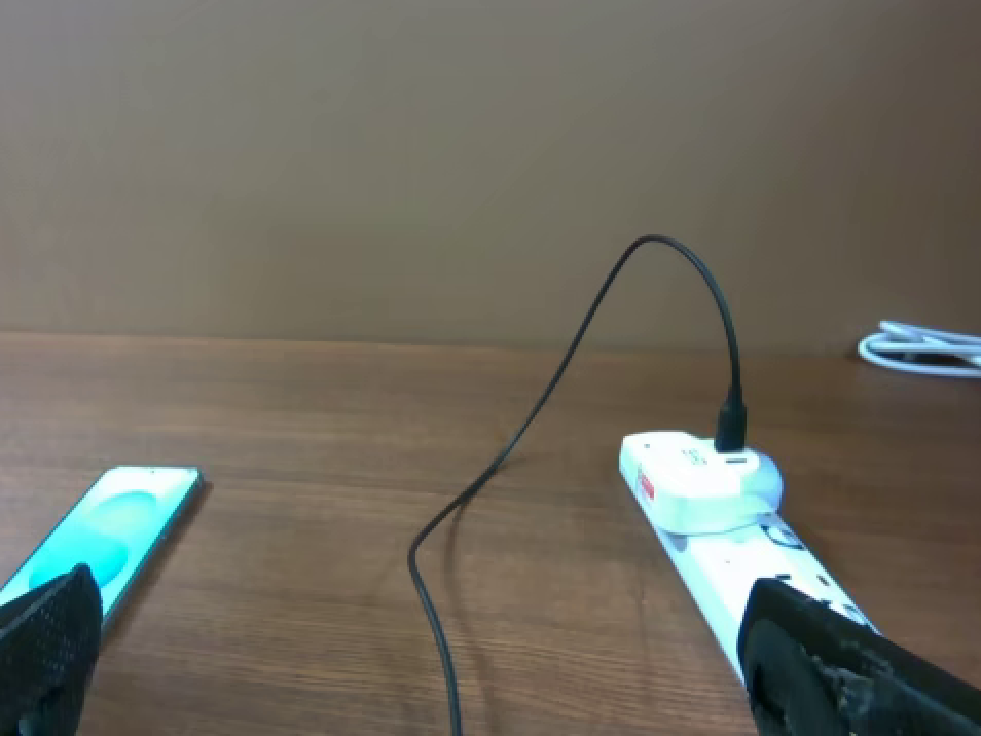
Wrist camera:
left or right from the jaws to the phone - Left
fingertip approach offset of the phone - 240 mm
